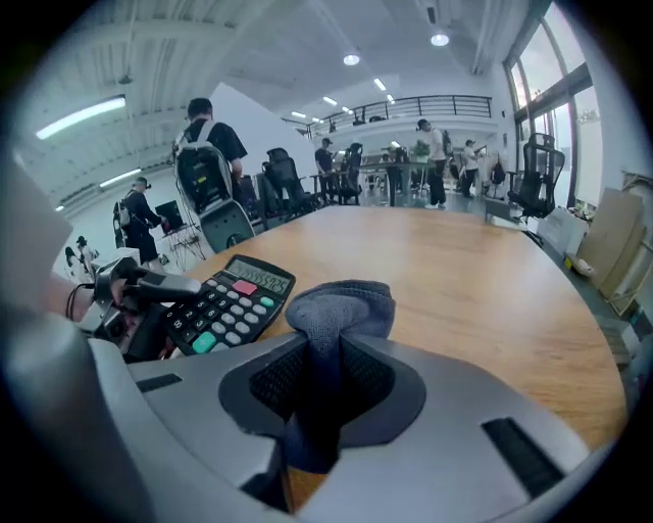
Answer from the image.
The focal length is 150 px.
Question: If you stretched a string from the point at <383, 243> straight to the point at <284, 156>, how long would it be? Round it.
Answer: 1.82 m

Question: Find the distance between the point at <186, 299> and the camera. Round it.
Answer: 0.14 m

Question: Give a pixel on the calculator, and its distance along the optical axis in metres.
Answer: <231, 302>, 0.15 m

